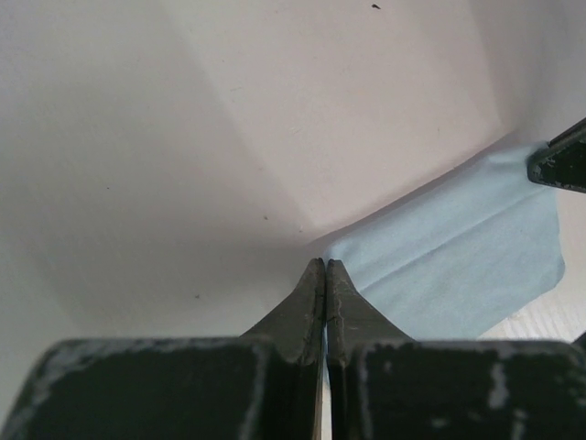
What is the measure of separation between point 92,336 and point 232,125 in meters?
0.09

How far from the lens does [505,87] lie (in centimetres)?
17.6

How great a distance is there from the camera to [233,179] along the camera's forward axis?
14.7 cm

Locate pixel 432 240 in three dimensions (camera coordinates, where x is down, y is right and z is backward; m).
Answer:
(0.009, 0.061, -0.166)

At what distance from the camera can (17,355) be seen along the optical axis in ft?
0.44

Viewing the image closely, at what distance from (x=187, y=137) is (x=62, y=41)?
0.154 ft

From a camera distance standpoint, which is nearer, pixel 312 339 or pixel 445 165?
pixel 312 339

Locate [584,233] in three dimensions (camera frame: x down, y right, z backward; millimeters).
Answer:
(7, 153, -192)

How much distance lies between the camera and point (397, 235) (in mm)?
160

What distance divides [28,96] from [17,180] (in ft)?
0.09

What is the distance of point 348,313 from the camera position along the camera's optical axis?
9.1 centimetres

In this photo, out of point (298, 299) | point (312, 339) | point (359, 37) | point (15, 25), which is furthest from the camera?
point (359, 37)

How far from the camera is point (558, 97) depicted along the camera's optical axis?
0.602 ft

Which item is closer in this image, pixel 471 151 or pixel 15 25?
pixel 15 25

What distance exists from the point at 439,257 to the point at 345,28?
0.10 meters

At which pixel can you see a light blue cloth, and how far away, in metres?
(463, 266), 0.171 metres

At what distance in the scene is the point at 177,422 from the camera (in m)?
0.03

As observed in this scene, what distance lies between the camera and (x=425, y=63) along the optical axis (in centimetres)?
16.5
